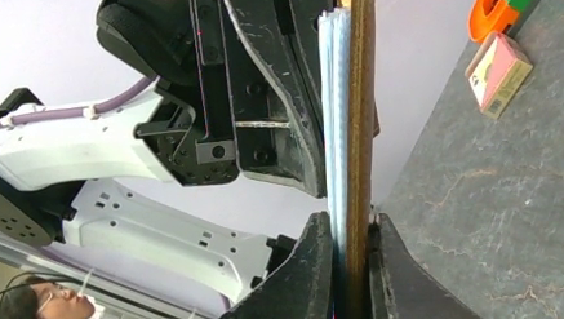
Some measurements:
Question: depth of the point at (161, 189)
In centimetres, please.
Answer: ~89.4 cm

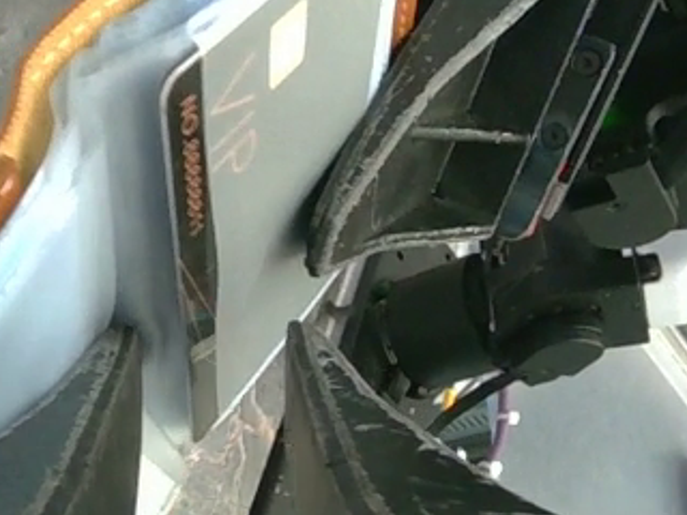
Question: depth of the point at (404, 466)
In centimetres, please.
Answer: ~8.9 cm

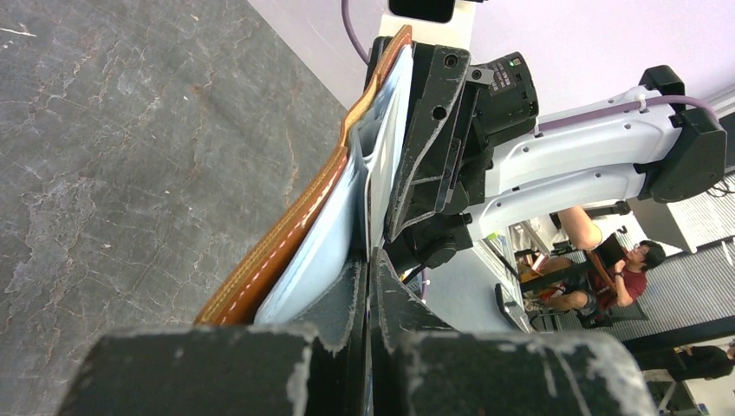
Question: depth of the point at (634, 245)
In centimetres, please.
Answer: ~330.6 cm

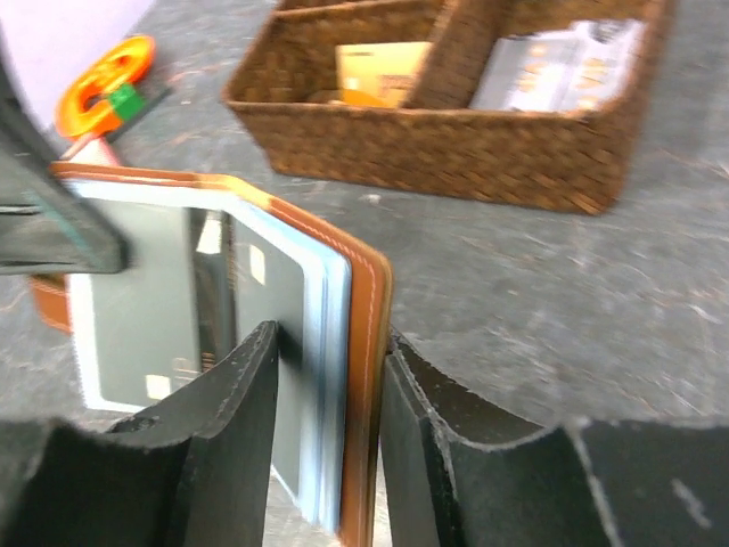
Question: depth of the point at (611, 230)
In centimetres, please.
Answer: ~28.1 cm

